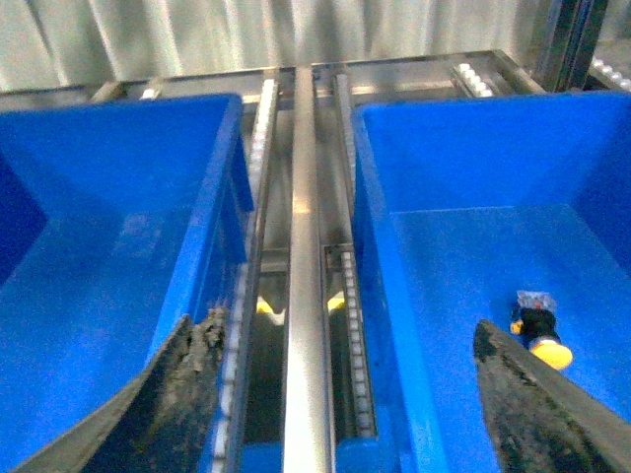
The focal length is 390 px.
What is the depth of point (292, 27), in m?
0.93
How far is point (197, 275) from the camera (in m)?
0.29
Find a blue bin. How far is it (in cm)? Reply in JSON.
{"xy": [102, 298], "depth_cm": 49.8}
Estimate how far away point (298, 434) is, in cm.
31.3
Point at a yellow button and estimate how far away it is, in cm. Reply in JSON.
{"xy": [557, 355], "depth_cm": 37.1}
